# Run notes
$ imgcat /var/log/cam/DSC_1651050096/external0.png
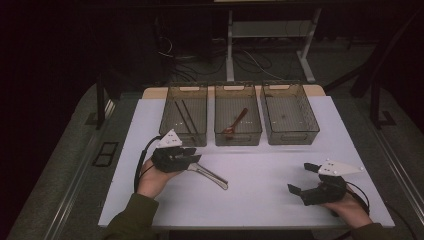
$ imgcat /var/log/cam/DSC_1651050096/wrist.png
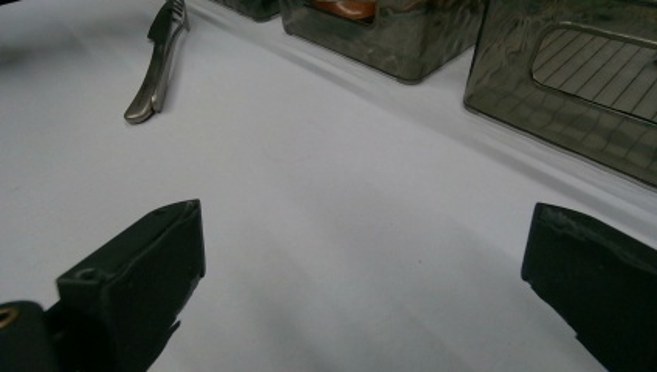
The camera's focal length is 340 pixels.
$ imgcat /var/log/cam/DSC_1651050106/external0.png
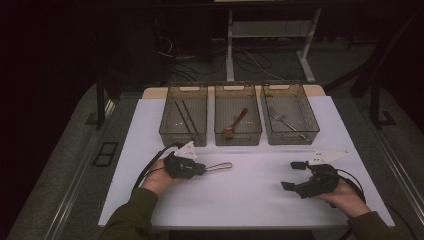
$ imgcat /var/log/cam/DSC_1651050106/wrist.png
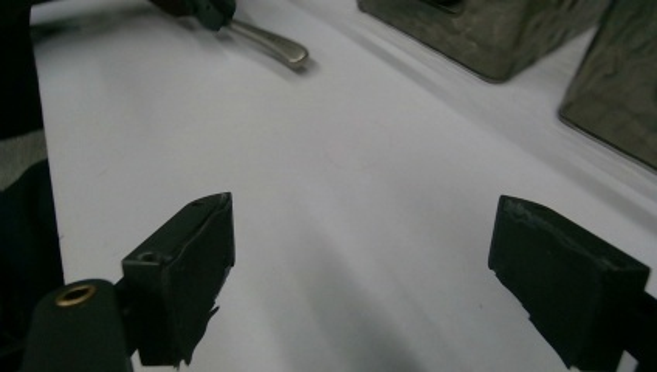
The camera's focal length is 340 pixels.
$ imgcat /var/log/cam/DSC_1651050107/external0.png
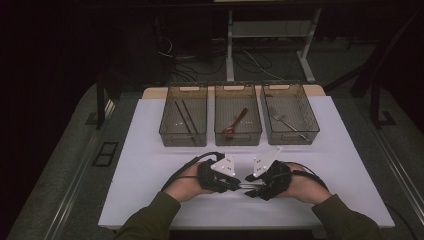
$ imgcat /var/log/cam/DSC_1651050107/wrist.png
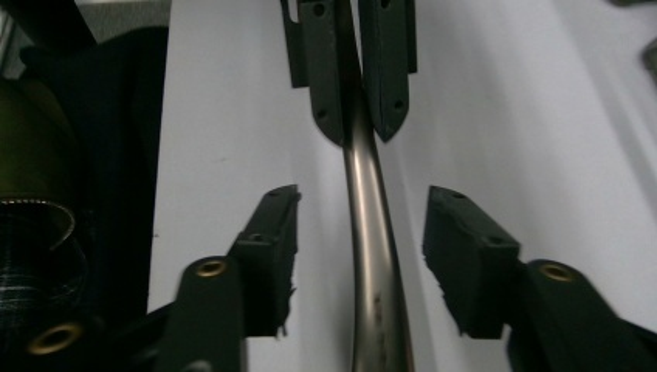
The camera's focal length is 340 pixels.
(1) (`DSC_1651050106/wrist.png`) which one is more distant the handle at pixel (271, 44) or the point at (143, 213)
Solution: The handle at pixel (271, 44) is deeper.
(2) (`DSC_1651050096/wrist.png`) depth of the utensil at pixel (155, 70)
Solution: Approximately 26.3 centimeters.
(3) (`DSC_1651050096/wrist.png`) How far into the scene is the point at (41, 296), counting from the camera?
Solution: It's roughly 14.6 centimeters from the lens.
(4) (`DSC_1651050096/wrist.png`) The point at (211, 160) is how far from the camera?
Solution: 19.8 centimeters, roughly.
